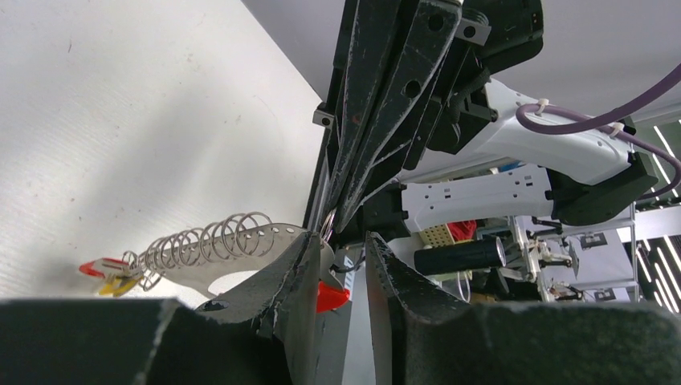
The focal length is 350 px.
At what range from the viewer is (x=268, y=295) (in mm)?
78

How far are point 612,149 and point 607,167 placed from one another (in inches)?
0.85

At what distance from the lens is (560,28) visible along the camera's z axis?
1.825ft

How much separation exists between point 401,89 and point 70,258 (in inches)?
11.45

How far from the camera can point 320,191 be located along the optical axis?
60.0cm

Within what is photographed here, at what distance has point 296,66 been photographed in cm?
64.8

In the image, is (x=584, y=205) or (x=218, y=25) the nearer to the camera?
(x=584, y=205)

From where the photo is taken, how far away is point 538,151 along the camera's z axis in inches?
14.59

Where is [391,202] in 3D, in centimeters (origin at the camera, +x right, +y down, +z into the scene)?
(7.1, 1.1, 53.8)

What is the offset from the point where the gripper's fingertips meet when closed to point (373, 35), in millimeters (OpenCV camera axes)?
(16, -98, 23)

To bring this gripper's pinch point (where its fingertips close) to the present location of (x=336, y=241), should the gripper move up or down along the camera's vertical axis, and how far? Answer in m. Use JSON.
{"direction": "down", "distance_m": 0.058}

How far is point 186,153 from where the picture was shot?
397 millimetres

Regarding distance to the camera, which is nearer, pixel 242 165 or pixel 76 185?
pixel 76 185

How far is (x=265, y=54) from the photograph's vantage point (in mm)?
567

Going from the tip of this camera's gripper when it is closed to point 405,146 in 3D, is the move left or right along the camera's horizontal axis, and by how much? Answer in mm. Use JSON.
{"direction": "right", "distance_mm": 37}

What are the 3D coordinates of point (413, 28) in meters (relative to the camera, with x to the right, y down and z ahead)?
(0.032, -0.077, 0.160)

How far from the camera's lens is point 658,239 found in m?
3.901

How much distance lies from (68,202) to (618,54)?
80.0 centimetres

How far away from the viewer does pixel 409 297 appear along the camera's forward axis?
0.252ft

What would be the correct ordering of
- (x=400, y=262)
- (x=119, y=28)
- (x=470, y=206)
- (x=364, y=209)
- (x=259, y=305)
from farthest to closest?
(x=364, y=209) → (x=470, y=206) → (x=119, y=28) → (x=400, y=262) → (x=259, y=305)

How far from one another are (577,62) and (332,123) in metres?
0.583

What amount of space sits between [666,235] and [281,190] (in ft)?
16.429

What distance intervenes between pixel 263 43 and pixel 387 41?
464 millimetres

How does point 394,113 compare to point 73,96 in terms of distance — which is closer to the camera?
point 394,113

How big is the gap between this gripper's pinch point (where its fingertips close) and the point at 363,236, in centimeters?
40.8

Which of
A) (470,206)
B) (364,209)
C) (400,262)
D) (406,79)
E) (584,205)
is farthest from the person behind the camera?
(364,209)

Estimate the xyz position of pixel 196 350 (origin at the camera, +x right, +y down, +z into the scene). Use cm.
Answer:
(-1.5, 1.5, 3.5)
